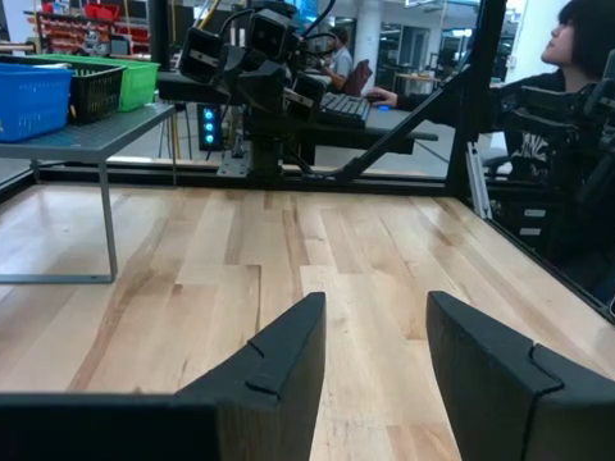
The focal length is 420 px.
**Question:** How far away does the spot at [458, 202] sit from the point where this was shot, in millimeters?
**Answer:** 749 millimeters.

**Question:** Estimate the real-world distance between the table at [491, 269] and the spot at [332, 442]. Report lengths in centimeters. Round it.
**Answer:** 34 centimeters.

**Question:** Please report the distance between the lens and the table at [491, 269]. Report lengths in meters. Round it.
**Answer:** 0.51 meters.

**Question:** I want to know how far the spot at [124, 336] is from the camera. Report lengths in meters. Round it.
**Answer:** 0.36 meters.

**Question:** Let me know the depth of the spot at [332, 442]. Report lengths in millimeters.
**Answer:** 268 millimeters.

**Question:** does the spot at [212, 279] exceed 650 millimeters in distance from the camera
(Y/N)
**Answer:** N.

